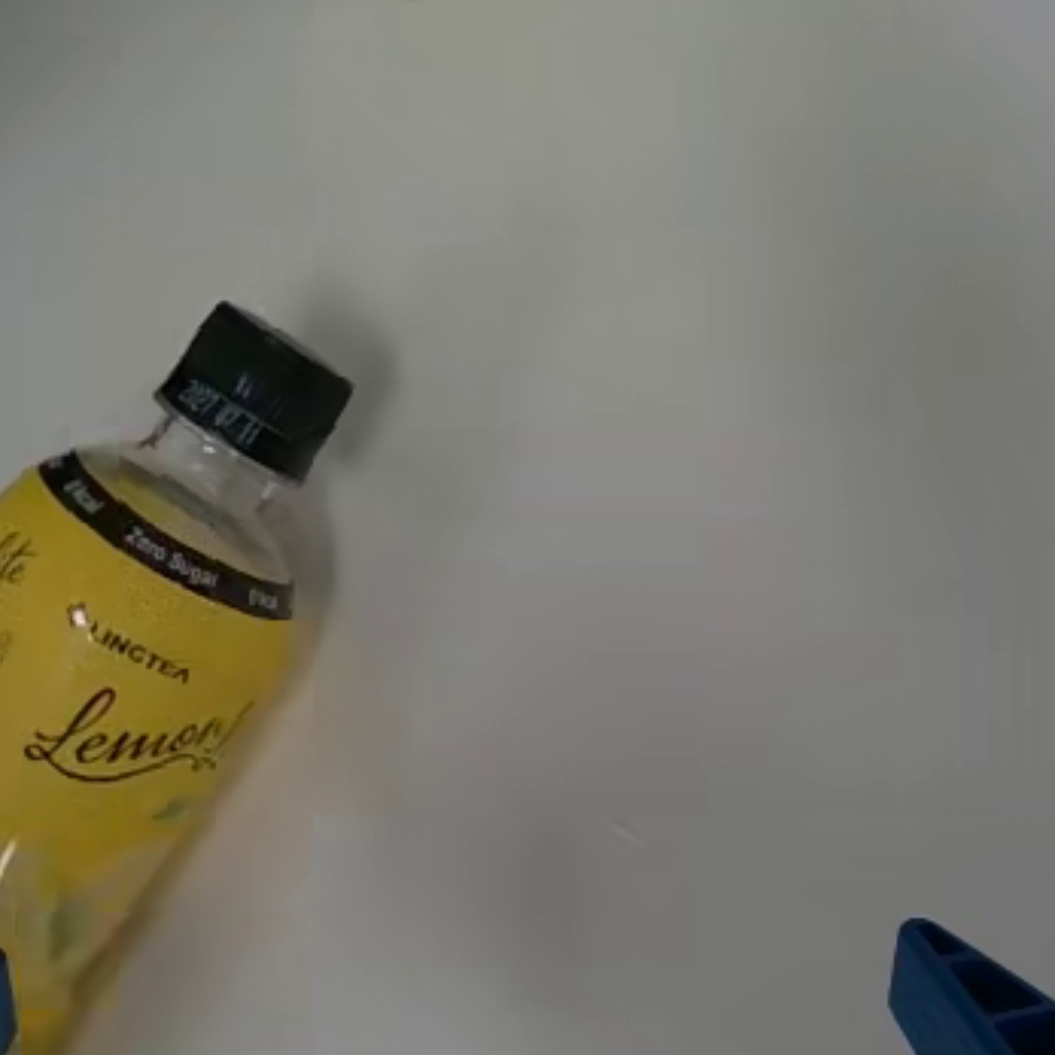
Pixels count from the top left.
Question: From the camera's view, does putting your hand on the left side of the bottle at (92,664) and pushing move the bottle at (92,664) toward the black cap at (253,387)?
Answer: yes

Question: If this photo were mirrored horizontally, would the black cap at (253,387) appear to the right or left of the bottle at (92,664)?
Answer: left

